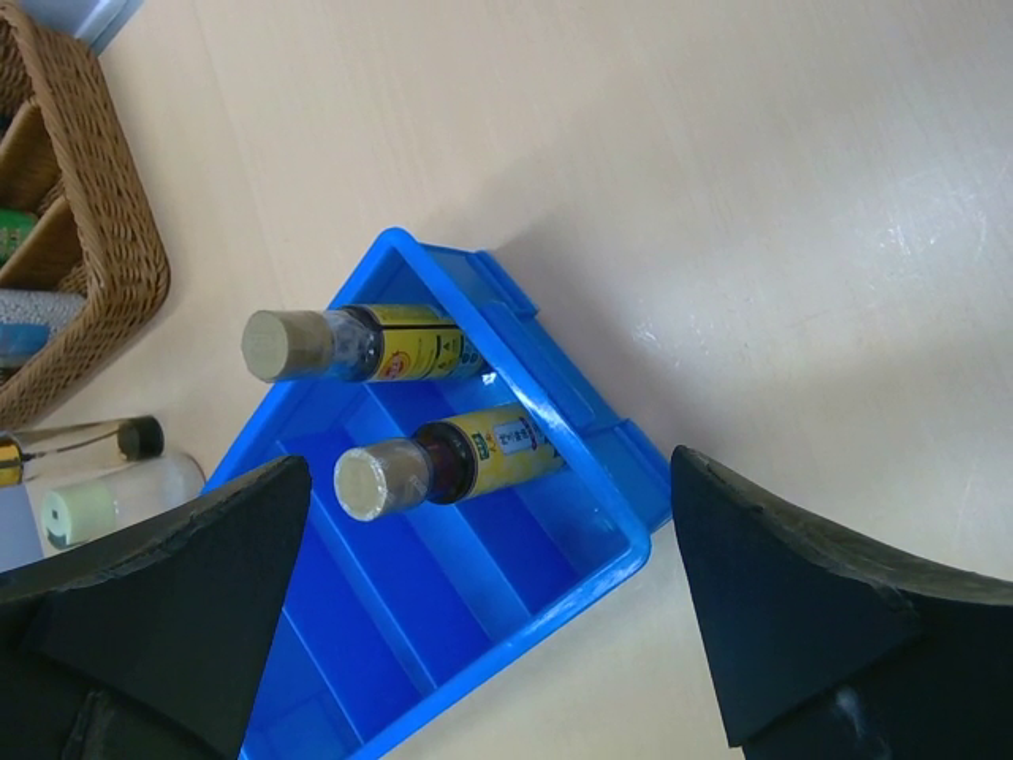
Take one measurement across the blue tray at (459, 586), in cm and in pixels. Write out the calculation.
True size ≈ 19.9 cm
Edge pixels: (269, 391), (504, 669)
Size in the image = √((504 − 269)² + (669 − 391)²) = 364 px
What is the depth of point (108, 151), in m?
0.531
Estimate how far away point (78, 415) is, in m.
0.647
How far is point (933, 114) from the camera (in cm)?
25.8
